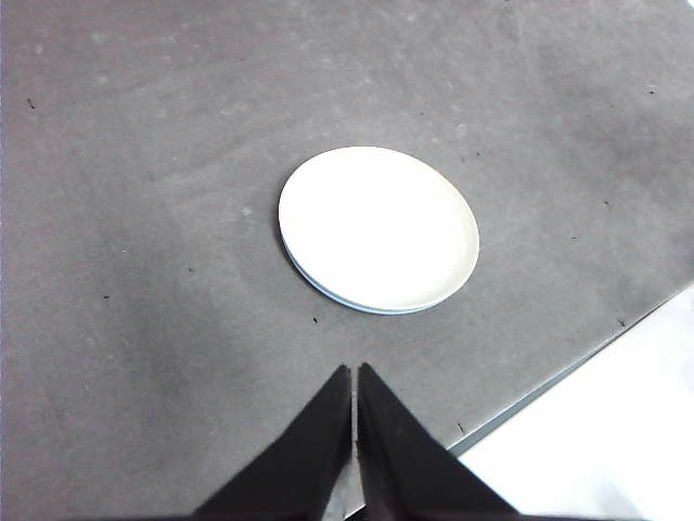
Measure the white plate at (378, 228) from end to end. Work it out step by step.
Actual span ≈ 20.8 cm
Opposite edges: (280, 230), (478, 230)
Apparent span = 478 - 280 = 198 px
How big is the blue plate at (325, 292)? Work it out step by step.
Actual span ≈ 20.8 cm
Opposite edges: (280, 230), (478, 230)
Apparent span = 478 - 280 = 198 px
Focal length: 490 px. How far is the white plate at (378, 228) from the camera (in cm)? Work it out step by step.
Depth = focal length · actual span / apparent span = 490 · 20.8 / 198 = 51.5 cm
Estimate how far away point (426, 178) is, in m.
0.547
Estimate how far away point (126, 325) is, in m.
0.417
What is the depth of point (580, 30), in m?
0.772
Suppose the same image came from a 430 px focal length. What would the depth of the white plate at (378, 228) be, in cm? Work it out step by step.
Depth = focal length · actual span / apparent span = 430 · 20.8 / 198 = 45.2 cm
